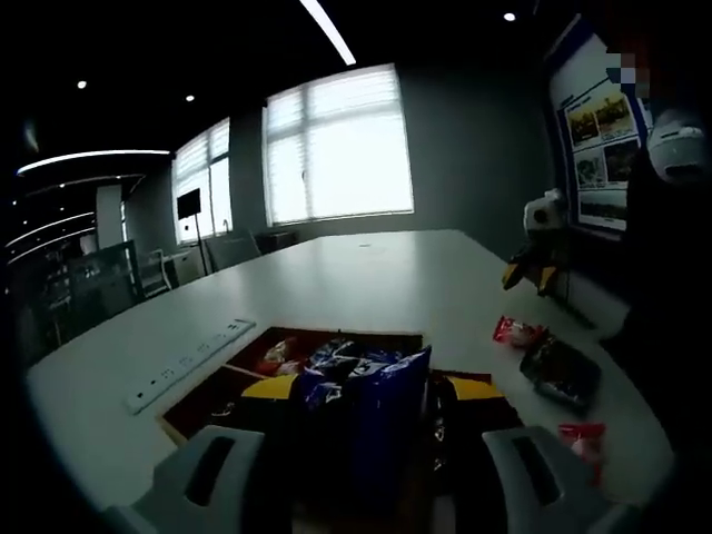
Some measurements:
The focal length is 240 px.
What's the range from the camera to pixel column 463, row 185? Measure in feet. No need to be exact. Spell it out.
seven feet

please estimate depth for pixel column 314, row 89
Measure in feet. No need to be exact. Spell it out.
seven feet

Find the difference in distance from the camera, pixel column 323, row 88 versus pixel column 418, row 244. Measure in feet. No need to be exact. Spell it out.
three feet

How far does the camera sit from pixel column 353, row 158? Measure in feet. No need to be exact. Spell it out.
seven feet

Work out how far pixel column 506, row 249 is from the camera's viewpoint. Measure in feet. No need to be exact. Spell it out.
seven feet

